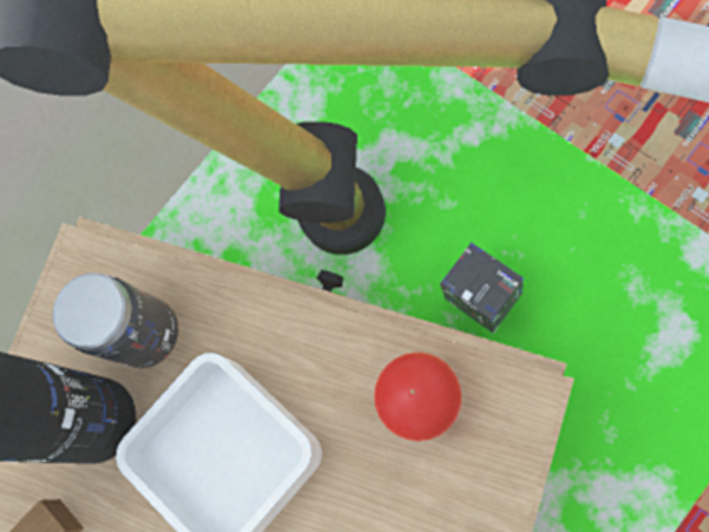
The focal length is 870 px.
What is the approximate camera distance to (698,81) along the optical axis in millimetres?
665

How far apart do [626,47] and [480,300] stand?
281 mm

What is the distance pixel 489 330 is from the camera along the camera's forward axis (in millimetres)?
907

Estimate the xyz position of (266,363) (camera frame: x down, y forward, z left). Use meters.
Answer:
(0.086, 0.776, 0.077)

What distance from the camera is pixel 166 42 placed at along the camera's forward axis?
565 mm

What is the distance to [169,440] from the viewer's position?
77.2 centimetres

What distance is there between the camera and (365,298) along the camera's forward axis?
942mm

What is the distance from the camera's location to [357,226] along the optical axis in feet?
3.037

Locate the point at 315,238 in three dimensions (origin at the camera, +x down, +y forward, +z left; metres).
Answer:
(-0.030, 0.930, 0.041)

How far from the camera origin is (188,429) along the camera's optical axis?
772 millimetres

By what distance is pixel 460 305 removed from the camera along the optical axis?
2.904ft

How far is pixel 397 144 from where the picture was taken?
0.977 metres

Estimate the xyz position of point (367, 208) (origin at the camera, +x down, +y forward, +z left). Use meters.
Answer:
(-0.062, 0.928, -0.014)
